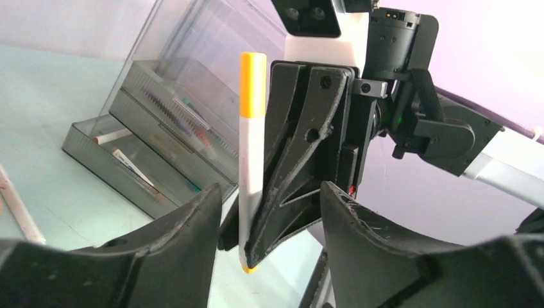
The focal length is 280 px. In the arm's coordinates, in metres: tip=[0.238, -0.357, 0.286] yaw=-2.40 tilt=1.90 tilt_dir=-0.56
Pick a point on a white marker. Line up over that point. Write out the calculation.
White marker: pixel (254, 60)
Spot straight below the gripper: (262, 196)
Offset right in the image ~ -0.046 m
Offset up in the image ~ 0.004 m
Image right, in the arm's axes = (cos(yaw), sin(yaw)) = (cos(-2.40), sin(-2.40)) = (-0.737, -0.675)
Image up, in the arm's axes = (-sin(yaw), cos(yaw)) = (0.675, -0.737)
Move = offset right * image right + offset up * image up = -0.046 * (-0.737, -0.675) + 0.004 * (0.675, -0.737) = (0.037, 0.028) m
Target = tip + move = (0.238, -0.357) + (0.037, 0.028) = (0.275, -0.329) m
Length of the move = sqrt(0.037**2 + 0.028**2) = 0.046 m
Lined up before moving (within 0.02 m)? 0.046 >= 0.02, so no
